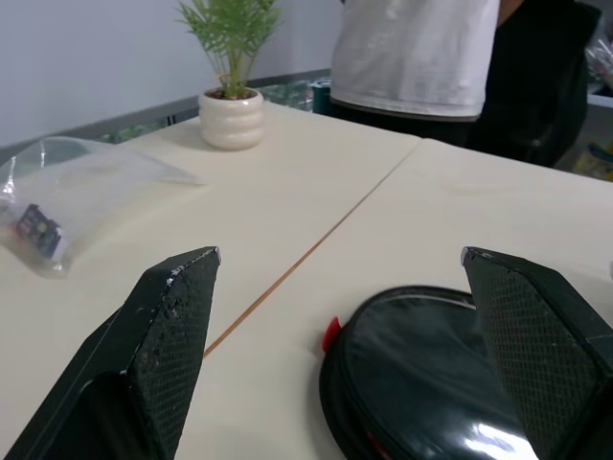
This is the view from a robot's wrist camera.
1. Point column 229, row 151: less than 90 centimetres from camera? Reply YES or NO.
YES
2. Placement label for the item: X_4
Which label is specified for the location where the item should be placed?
The specified placement label is X_4.
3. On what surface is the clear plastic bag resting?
The clear plastic bag is resting on the pale tabletop.
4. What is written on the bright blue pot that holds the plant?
The pot is white, with no visible writing.
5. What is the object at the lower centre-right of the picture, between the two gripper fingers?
It is a round, glossy black object with a small red part at its left edge.
